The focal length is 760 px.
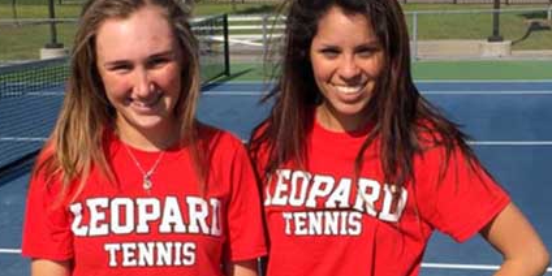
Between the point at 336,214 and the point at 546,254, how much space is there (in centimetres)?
58

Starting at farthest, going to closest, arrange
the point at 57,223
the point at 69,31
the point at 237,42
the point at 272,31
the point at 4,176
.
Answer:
the point at 69,31 → the point at 237,42 → the point at 4,176 → the point at 272,31 → the point at 57,223

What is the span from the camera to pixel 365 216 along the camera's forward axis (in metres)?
2.10

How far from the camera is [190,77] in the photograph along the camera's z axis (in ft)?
7.12

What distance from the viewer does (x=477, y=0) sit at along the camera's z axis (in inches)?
1242

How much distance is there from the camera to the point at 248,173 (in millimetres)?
2142

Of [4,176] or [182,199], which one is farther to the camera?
[4,176]

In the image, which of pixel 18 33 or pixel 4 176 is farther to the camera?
pixel 18 33

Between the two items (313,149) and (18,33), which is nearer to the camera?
(313,149)

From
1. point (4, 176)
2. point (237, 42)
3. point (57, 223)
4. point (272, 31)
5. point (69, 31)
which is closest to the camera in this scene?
point (57, 223)

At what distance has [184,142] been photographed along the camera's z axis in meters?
2.13

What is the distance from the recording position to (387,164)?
6.89ft

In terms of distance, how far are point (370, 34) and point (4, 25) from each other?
30316 mm

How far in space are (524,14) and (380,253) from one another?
26815 mm

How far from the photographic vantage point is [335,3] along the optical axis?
6.89 feet

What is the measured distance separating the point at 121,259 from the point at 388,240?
731 millimetres

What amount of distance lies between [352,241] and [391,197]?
0.16m

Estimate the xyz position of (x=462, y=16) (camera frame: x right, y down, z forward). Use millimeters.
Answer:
(6742, -4396, 27811)

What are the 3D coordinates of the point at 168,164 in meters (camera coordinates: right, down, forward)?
(-0.30, 0.07, 2.10)

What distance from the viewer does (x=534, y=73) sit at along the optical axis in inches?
634

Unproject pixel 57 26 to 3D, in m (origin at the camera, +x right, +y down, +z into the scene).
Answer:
(-8.26, -4.22, 28.56)

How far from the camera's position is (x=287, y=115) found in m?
2.22

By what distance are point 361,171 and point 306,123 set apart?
22 cm
